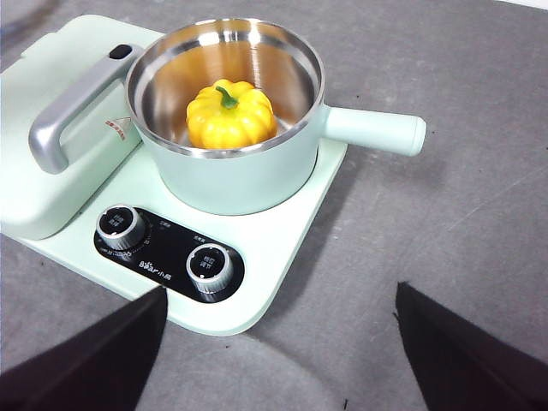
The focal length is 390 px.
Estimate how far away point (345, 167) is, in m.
0.429
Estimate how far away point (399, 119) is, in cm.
30.0
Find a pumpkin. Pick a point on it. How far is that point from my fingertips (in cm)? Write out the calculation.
Where the fingertips would meet: pixel (284, 296), depth ≈ 12.3 cm
Pumpkin: pixel (229, 114), depth ≈ 33.1 cm
Forward = object depth − fingertip depth = 33.1 − 12.3 = 20.8 cm
Right of the fingertips ≈ -4.5 cm
Down from the fingertips ≈ -10.7 cm
Straight-line distance = √(forward² + right² + down²) = √(20.8² + (-4.5)² + (-10.7)²) = 23.8 cm
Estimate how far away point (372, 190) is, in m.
0.411
